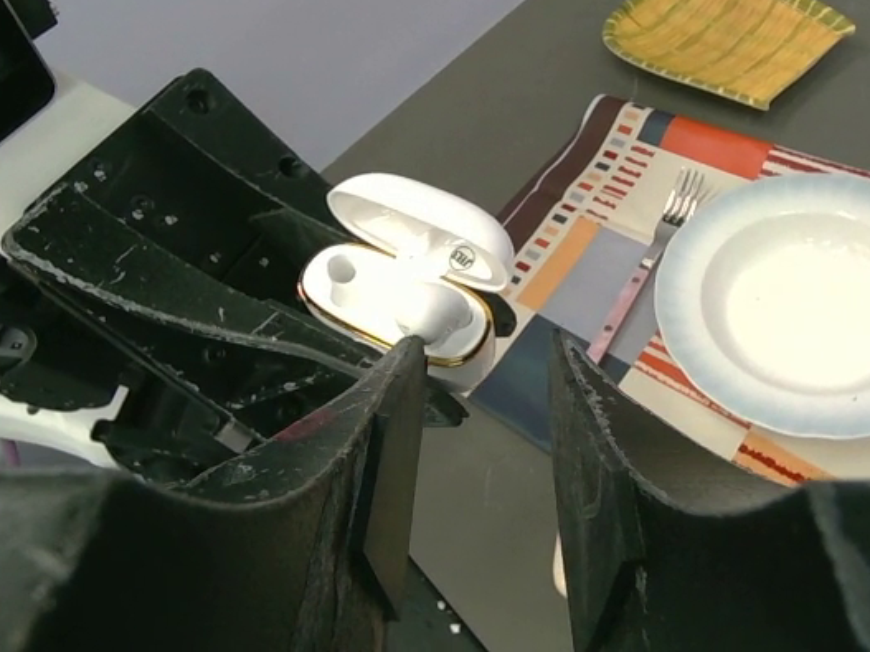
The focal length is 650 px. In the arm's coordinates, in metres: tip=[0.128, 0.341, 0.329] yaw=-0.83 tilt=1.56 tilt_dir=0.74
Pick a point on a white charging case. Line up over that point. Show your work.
White charging case: at (435, 246)
Spot straight below the gripper: (635, 617)
Gap right in the picture ≈ -0.014 m
Gap up in the picture ≈ 0.031 m
Picture right, in the arm's axes = (cos(yaw), sin(yaw)) = (cos(-0.83), sin(-0.83)) = (0.675, -0.738)
Picture up, in the arm's axes = (-sin(yaw), cos(yaw)) = (0.738, 0.675)
Move = gap right · picture right + gap up · picture up = -0.014 · (0.675, -0.738) + 0.031 · (0.738, 0.675) = (0.013, 0.031) m
New position = tip + move = (0.128, 0.341) + (0.013, 0.031) = (0.141, 0.372) m
Length of the move = √(0.013² + 0.031²) = 0.034 m
Lined up already (within 0.02 m)? 0.034 ≥ 0.02, so no
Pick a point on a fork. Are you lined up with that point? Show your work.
Fork: at (689, 193)
Spot straight below the gripper: (635, 617)
Gap right in the picture ≈ 0.088 m
Gap up in the picture ≈ 0.311 m
Picture right, in the arm's axes = (cos(yaw), sin(yaw)) = (cos(-0.83), sin(-0.83)) = (0.675, -0.738)
Picture up, in the arm's axes = (-sin(yaw), cos(yaw)) = (0.738, 0.675)
Move = gap right · picture right + gap up · picture up = 0.088 · (0.675, -0.738) + 0.311 · (0.738, 0.675) = (0.289, 0.145) m
New position = tip + move = (0.128, 0.341) + (0.289, 0.145) = (0.417, 0.486) m
Length of the move = √(0.289² + 0.145²) = 0.323 m
Lined up (within 0.02 m)? 0.323 ≥ 0.02, so no
